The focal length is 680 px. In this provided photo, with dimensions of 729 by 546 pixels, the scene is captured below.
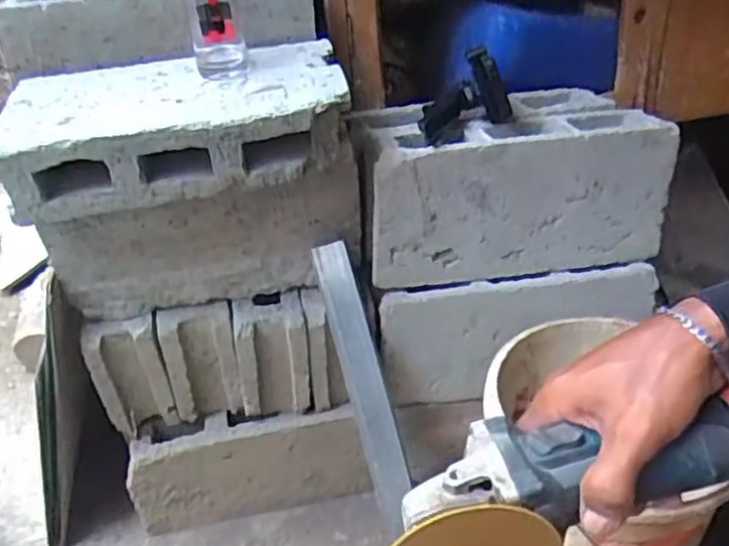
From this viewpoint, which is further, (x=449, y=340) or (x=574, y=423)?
(x=449, y=340)

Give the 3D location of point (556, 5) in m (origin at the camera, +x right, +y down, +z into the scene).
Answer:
(0.299, -0.417, 1.058)

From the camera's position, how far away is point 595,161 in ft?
2.871

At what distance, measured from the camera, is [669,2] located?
41.63 inches

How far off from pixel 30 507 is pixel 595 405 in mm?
1104

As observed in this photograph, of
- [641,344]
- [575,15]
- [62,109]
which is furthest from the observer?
[575,15]

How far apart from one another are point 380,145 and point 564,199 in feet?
0.828

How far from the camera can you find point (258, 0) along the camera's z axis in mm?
824

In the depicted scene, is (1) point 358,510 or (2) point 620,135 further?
(1) point 358,510

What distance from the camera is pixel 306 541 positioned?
1.061 meters

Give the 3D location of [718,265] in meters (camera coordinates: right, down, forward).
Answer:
(0.808, -0.018, 1.569)

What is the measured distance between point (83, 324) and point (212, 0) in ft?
1.482

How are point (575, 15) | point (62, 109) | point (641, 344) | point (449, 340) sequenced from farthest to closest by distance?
point (575, 15) > point (449, 340) > point (62, 109) > point (641, 344)

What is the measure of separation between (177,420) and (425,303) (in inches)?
16.13

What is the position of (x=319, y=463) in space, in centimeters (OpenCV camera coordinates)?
(-7.0, 29.7, 106.3)

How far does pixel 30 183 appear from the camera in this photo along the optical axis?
0.712 meters

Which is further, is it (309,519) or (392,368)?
(309,519)

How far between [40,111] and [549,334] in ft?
2.289

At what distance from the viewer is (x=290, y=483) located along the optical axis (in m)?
1.078

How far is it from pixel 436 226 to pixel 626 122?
0.288 meters

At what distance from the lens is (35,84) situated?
2.668ft

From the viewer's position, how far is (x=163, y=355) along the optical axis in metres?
0.929

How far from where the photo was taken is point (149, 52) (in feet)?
2.827
